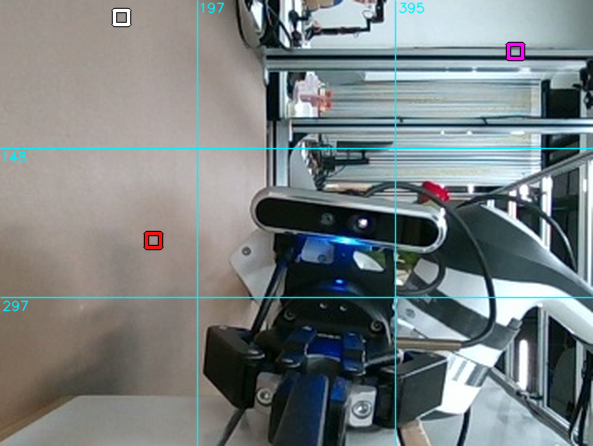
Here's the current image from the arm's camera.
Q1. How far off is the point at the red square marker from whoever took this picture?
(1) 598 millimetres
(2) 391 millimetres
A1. 1

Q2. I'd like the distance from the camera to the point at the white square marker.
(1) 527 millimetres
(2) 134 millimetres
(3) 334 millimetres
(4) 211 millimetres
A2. 1

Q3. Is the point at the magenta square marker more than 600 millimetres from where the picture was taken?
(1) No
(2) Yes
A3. 2

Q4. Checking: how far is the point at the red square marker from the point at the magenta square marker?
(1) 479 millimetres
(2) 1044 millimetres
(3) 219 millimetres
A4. 2

